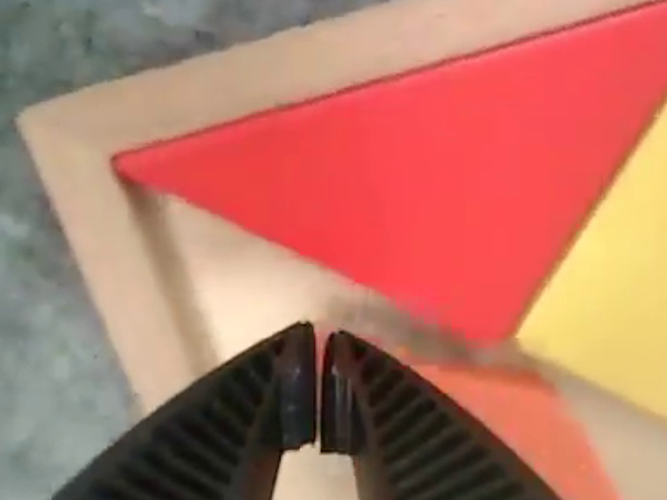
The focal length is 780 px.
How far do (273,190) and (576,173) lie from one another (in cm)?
4.9

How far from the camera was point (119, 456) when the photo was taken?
0.313ft

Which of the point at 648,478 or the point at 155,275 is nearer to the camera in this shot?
the point at 155,275

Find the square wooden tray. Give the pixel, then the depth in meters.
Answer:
(80, 159), 0.119 meters

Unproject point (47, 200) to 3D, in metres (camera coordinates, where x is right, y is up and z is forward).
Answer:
(-0.047, 0.008, 0.129)

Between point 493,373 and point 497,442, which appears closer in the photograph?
point 497,442

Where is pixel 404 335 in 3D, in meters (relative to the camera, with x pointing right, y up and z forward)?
(0.013, -0.015, 0.142)

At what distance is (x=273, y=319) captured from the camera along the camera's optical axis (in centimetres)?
13.8

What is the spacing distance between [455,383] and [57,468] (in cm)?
7.4

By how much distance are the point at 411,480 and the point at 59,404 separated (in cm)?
7.5

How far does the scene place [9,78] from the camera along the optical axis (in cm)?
12.2

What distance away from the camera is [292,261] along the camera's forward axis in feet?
0.442

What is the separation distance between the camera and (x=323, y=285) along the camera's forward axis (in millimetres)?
137

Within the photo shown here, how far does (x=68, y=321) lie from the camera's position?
13.6cm

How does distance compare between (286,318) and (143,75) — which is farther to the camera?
(286,318)

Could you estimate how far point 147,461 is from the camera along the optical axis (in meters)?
0.095

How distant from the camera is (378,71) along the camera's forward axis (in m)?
0.118

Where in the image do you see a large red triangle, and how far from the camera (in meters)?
(442, 176), 0.124 meters

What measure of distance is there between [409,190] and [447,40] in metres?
0.024
